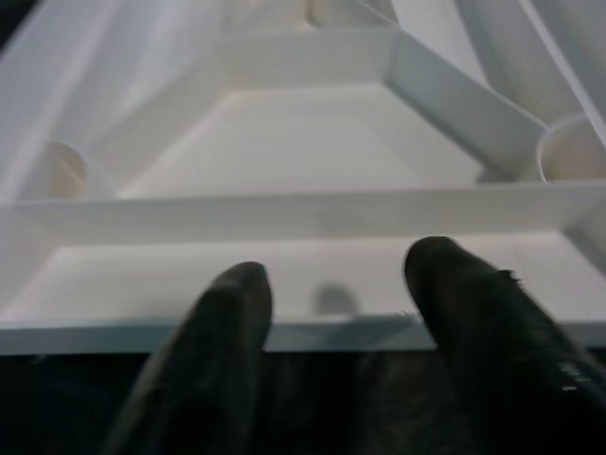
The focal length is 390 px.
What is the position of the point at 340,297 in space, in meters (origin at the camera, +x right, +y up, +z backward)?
(0.013, -0.027, -0.149)

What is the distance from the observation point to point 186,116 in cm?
20.8

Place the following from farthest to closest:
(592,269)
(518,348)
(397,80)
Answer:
(397,80)
(592,269)
(518,348)

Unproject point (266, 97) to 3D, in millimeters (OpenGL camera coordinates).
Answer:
(-23, 76, -223)

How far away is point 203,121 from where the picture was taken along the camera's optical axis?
0.697 feet

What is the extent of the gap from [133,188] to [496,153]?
0.174m

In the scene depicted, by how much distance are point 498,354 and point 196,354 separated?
49mm

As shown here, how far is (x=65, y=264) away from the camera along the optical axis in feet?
0.556

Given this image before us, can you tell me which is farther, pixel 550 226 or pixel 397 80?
pixel 397 80

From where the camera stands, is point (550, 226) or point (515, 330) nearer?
point (515, 330)

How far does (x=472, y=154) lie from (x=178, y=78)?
0.157 meters

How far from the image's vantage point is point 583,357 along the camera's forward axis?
0.190ft

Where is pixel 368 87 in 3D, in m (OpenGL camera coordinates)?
(0.036, 0.081, -0.219)

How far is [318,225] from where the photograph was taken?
0.158 m

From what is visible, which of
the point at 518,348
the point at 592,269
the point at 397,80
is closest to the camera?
the point at 518,348

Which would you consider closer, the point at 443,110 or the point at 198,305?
the point at 198,305

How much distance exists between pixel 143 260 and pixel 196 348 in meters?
0.118

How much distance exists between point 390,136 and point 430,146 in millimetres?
21

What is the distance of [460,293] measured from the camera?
77 millimetres

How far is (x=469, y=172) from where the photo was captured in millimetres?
178

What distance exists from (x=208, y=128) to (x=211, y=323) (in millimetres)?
163

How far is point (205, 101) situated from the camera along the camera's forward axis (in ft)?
0.709

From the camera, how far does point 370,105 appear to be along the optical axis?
0.211 metres
